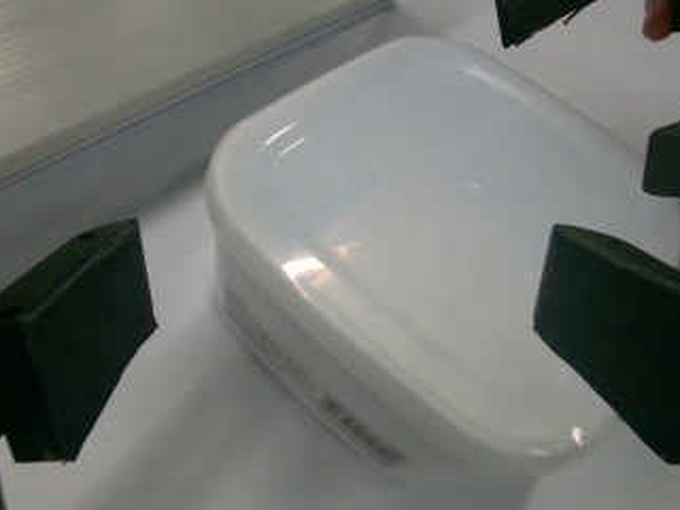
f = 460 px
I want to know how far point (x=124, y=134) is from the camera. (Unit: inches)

7.6 in.

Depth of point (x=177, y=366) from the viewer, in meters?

0.147 m.

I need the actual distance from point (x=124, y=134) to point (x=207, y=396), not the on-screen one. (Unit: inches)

4.7 in.

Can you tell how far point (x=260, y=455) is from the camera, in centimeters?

13.9 cm.

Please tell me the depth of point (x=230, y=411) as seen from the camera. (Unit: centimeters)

14.4 cm.

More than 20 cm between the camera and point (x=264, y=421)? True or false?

False.

